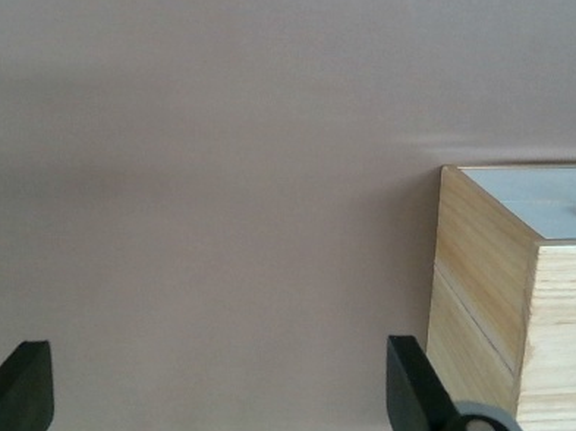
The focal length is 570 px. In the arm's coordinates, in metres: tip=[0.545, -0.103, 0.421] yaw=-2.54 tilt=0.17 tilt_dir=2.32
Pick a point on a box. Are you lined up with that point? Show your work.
Box: at (573, 324)
Spot straight below the gripper: (236, 89)
Offset right in the picture ≈ 0.243 m
Offset up in the picture ≈ -0.140 m
Picture right, in the arm's axes = (cos(yaw), sin(yaw)) = (cos(-2.54), sin(-2.54)) = (-0.824, -0.566)
Picture up, in the arm's axes = (-sin(yaw), cos(yaw)) = (0.566, -0.824)
Move = offset right × picture right + offset up × picture up = 0.243 × (-0.824, -0.566) + (-0.140) × (0.566, -0.824) = (-0.279, -0.022) m
Target = tip + move = (0.545, -0.103) + (-0.279, -0.022) = (0.266, -0.125) m
Distance to move = √((-0.279)² + (-0.022)²) = 0.280 m
Lined up (within 0.02 m)? 0.280 ≥ 0.02, so no
